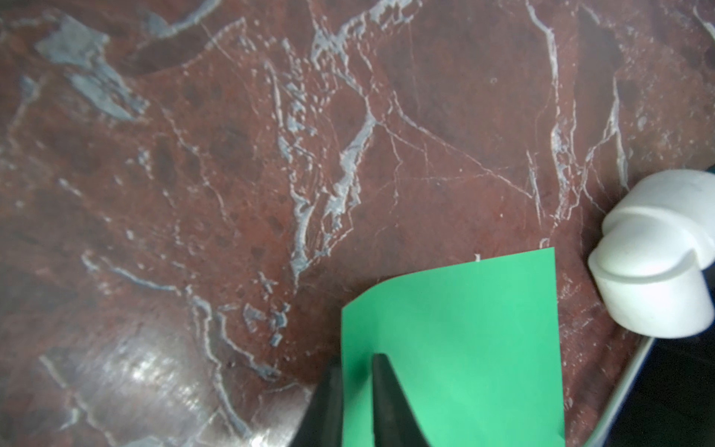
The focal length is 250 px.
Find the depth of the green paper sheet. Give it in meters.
0.112m
